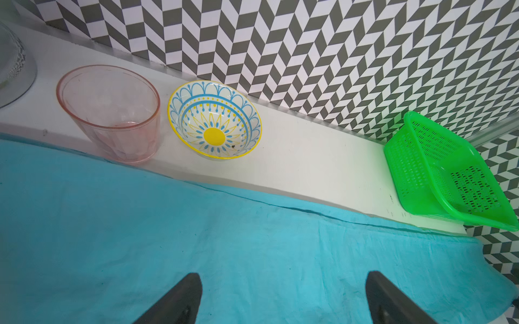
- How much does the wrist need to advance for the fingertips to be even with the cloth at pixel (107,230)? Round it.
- 9 cm.
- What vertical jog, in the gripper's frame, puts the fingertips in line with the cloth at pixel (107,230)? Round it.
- Down by 6 cm.
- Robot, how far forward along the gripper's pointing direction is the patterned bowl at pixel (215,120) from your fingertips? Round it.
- 25 cm.
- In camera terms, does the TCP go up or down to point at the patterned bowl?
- Up.
